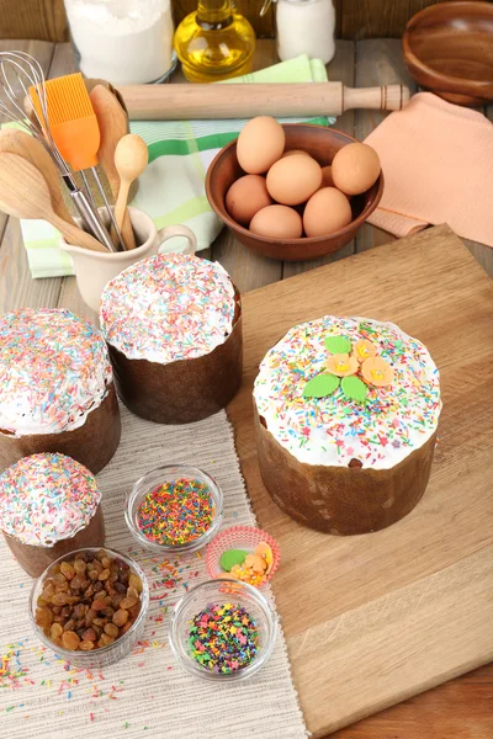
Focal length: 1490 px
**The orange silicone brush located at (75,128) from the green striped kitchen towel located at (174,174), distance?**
roughly 0.7 ft

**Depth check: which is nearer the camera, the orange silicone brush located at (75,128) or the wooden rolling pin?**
the orange silicone brush

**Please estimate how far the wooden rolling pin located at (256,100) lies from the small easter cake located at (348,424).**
roughly 1.5 ft

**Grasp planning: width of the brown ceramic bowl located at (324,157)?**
roughly 0.5 ft

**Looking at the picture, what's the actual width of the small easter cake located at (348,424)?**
roughly 0.4 ft

